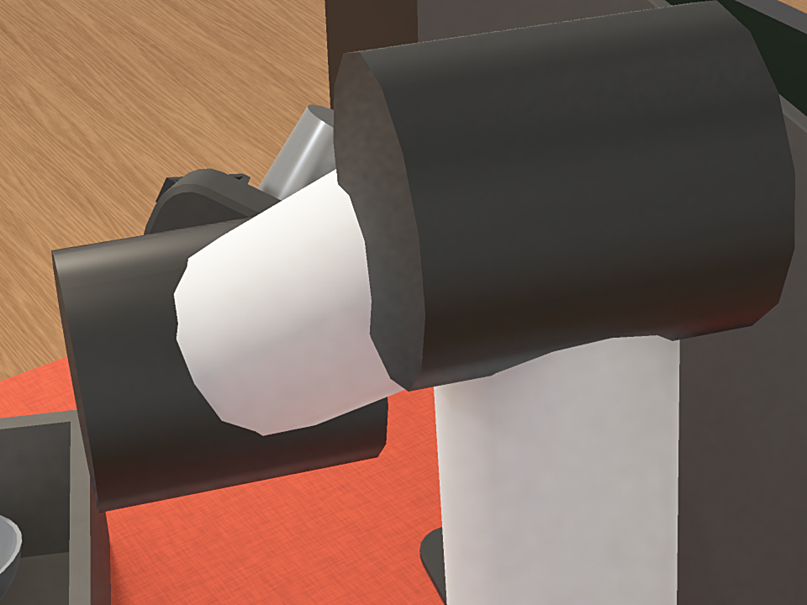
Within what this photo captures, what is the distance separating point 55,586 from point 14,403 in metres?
0.233

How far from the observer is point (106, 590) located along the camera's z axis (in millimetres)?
1166

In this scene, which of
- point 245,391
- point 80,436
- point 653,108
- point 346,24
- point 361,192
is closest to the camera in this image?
point 653,108

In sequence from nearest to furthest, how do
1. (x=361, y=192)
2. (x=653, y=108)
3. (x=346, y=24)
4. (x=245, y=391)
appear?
(x=653, y=108), (x=361, y=192), (x=245, y=391), (x=346, y=24)

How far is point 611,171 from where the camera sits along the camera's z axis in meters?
0.469

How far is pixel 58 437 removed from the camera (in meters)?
1.183

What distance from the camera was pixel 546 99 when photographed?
0.471 metres

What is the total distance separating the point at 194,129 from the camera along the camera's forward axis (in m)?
3.751

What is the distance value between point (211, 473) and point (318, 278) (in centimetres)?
12.3

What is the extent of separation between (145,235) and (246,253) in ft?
0.299

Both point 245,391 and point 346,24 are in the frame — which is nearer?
point 245,391

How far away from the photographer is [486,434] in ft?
1.702

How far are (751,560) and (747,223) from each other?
1.482ft

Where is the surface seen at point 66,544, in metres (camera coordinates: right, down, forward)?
(-0.243, 0.175, 1.236)

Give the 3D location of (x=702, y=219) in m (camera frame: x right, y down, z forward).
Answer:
(0.083, -0.023, 0.477)

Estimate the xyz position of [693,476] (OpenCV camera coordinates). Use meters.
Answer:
(0.160, 0.096, 0.944)

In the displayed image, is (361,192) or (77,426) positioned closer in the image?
(361,192)

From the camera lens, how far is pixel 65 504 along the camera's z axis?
3.988 ft

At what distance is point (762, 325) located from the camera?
0.829m

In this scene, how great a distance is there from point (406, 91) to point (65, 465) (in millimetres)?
786

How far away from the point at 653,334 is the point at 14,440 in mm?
759

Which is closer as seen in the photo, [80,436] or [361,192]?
[361,192]

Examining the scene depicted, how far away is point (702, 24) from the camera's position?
1.628 feet
